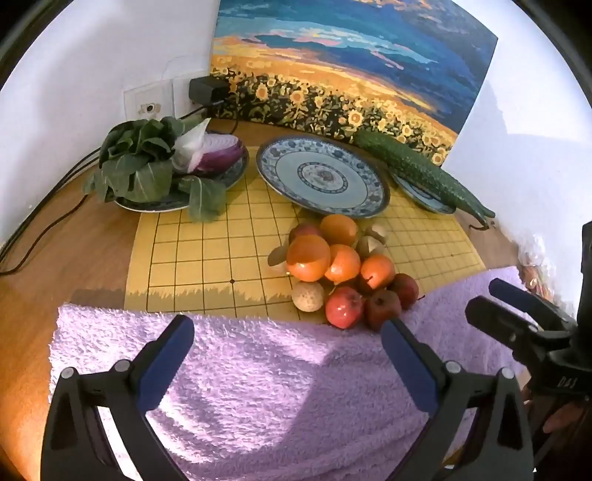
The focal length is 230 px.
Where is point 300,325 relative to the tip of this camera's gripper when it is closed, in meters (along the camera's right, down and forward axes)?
(0.011, 0.019, 0.029)

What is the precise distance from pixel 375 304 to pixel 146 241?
0.206 meters

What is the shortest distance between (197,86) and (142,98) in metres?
0.096

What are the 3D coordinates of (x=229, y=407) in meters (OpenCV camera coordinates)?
(-0.036, 0.099, 0.117)

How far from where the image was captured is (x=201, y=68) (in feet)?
0.938

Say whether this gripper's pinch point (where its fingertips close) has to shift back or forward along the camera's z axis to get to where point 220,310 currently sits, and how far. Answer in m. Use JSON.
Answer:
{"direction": "forward", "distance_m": 0.032}

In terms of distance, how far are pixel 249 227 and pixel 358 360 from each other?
6.01 inches

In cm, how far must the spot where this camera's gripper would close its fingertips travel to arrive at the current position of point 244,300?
5.2

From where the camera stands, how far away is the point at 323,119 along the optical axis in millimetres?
360

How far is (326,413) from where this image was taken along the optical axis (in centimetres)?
12.3

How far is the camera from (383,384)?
13.8 cm

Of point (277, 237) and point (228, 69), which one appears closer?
point (277, 237)

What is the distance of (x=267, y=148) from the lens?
0.919 feet

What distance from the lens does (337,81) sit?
0.983 feet

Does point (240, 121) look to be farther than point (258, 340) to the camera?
Yes

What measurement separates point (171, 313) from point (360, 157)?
12.83 inches

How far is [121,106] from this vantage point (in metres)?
0.222

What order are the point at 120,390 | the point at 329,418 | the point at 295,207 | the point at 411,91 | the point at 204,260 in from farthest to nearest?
the point at 411,91 > the point at 295,207 > the point at 204,260 > the point at 329,418 > the point at 120,390

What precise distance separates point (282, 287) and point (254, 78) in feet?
1.184

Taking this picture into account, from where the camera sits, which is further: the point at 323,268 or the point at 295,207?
the point at 295,207

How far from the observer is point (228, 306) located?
16.6 centimetres

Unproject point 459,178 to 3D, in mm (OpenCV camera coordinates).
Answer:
(393, -168, 381)

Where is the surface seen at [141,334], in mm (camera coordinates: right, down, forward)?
(-104, 59, 130)

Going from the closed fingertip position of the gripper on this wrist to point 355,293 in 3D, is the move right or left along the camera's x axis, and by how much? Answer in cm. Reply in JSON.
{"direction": "right", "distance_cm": 5.2}

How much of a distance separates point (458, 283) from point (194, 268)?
11.51 inches

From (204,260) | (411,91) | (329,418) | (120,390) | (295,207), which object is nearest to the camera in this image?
(120,390)

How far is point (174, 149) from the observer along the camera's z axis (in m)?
0.182
